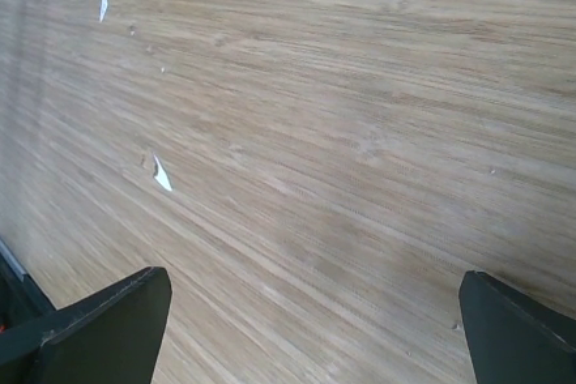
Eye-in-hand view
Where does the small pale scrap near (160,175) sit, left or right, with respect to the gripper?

Left.

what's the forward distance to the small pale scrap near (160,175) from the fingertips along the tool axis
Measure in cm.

Roughly 11.6 centimeters.

